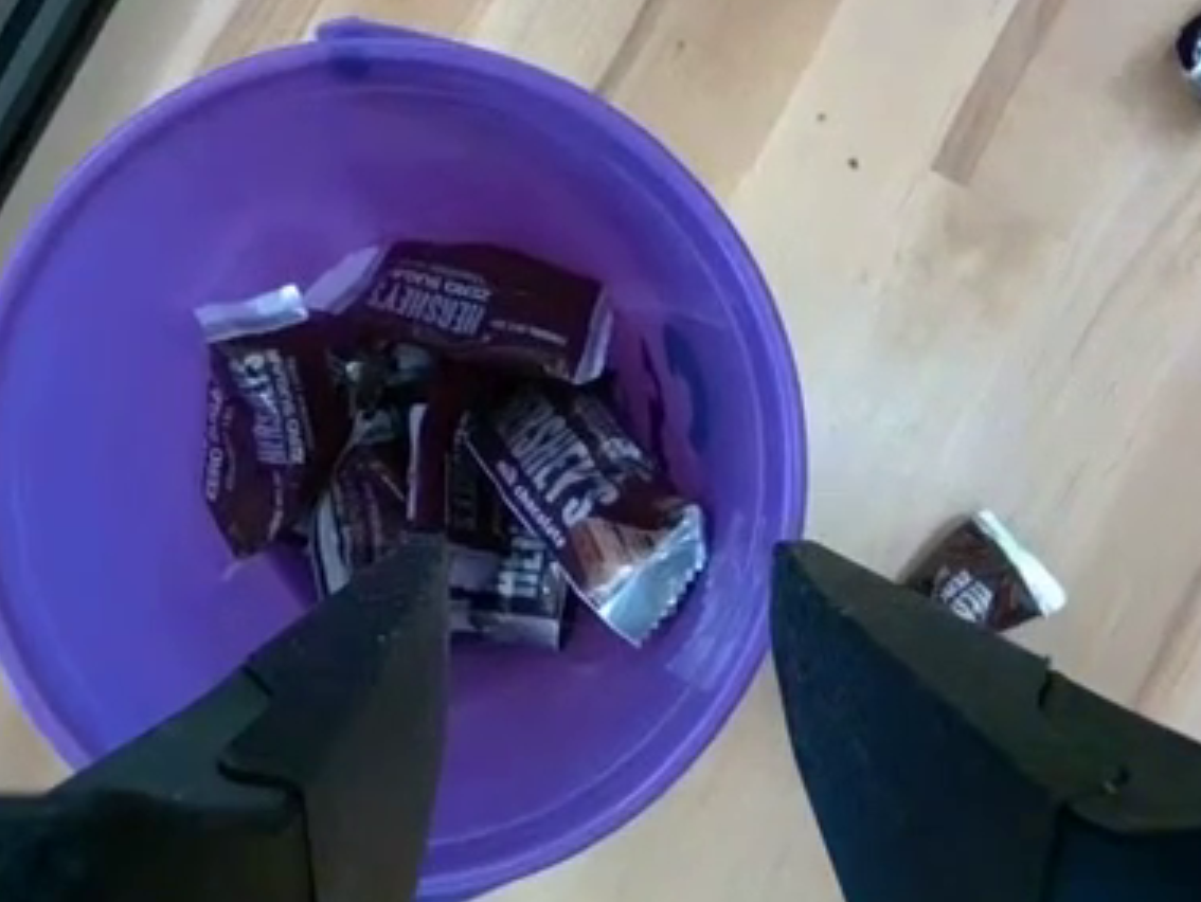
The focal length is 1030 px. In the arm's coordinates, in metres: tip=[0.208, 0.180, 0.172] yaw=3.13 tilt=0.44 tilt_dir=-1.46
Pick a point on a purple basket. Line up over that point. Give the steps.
Purple basket: at (103, 458)
Going straight down, the gripper lands at: (599, 538)
Gap right in the image: about -0.101 m
Gap up in the image: about 0.016 m
Image right, in the arm's axes = (cos(yaw), sin(yaw)) = (cos(3.13), sin(3.13)) = (-1.000, 0.012)
Image up, in the arm's axes = (-sin(yaw), cos(yaw)) = (-0.012, -1.000)
Move = gap right * image right + gap up * image up = -0.101 * (-1.000, 0.012) + 0.016 * (-0.012, -1.000) = (0.101, -0.017) m
New position = tip + move = (0.208, 0.180) + (0.101, -0.017) = (0.309, 0.163) m
Distance to move = sqrt(0.101^2 + (-0.017)^2) = 0.102 m
Lined up to begin with (within 0.02 m)? 0.102 >= 0.02, so no
